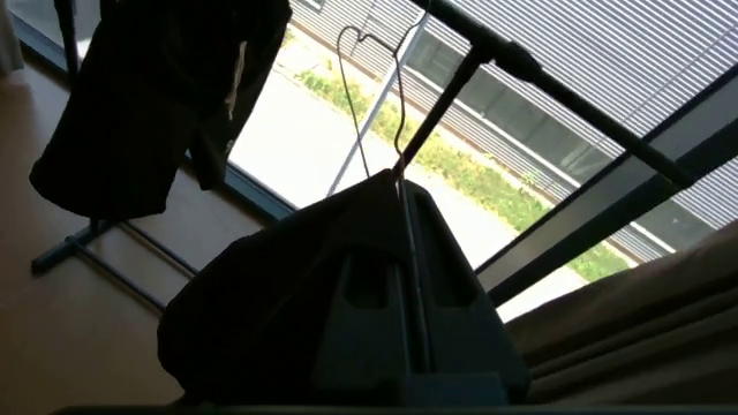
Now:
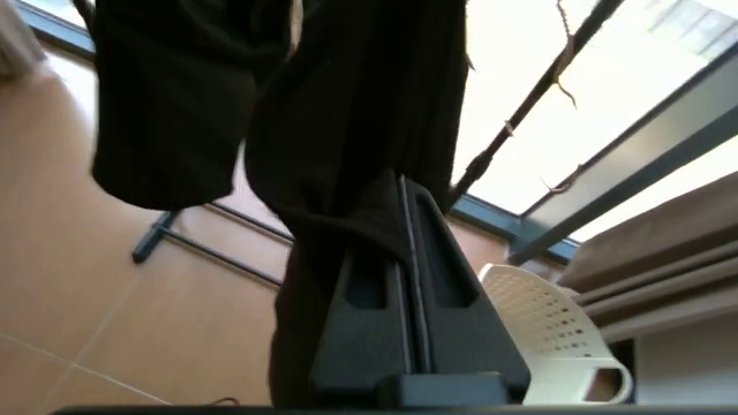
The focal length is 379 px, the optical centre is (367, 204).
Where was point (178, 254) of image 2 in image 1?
[84, 272]
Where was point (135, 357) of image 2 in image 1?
out of view
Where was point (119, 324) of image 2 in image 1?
out of view
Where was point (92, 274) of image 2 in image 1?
out of view
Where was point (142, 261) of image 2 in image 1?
[42, 272]
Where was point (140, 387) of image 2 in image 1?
out of view
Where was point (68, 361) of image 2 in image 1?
out of view
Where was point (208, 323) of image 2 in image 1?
[89, 349]
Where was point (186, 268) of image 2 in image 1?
[87, 287]
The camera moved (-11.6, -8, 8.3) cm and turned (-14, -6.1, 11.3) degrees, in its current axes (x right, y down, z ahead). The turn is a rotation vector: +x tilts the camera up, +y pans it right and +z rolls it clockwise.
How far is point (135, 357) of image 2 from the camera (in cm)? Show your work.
Match in image 1: out of view, so can't triangulate
Depth ~ 97.2 cm
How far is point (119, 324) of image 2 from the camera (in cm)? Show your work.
Match in image 1: out of view, so can't triangulate
Depth ~ 99.4 cm
